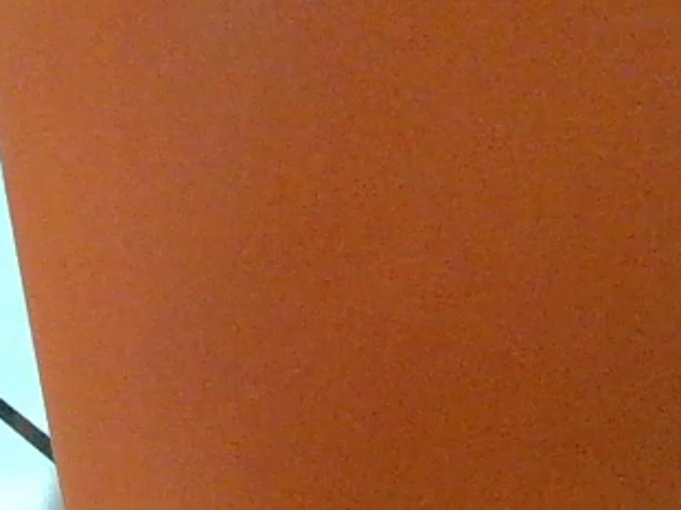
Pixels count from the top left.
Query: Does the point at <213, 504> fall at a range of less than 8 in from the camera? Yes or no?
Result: yes
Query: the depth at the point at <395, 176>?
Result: approximately 2.8 in
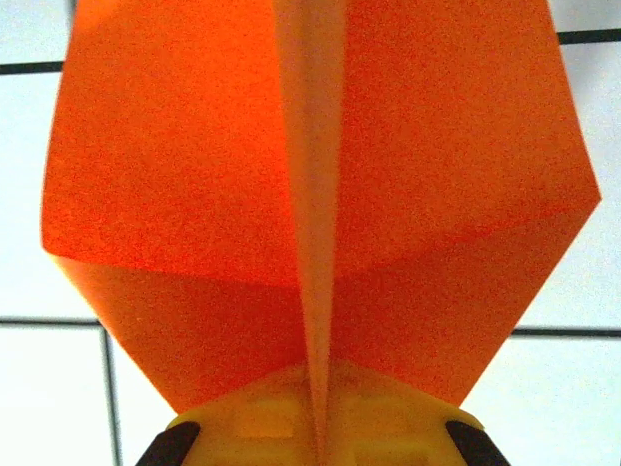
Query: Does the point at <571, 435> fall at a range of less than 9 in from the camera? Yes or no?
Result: yes
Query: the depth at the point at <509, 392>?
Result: approximately 5.7 in
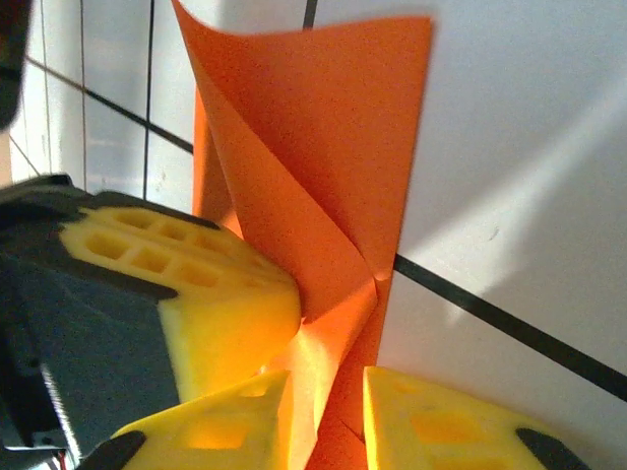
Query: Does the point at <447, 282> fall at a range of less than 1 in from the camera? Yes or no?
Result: no
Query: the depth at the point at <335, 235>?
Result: approximately 4.0 in
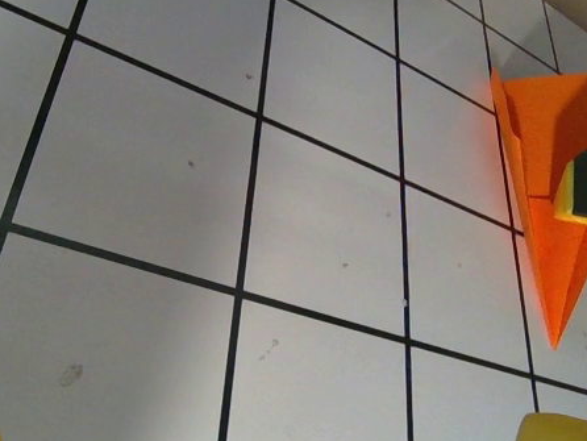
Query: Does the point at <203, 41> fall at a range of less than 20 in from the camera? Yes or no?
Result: yes
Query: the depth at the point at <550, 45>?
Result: approximately 20.6 in
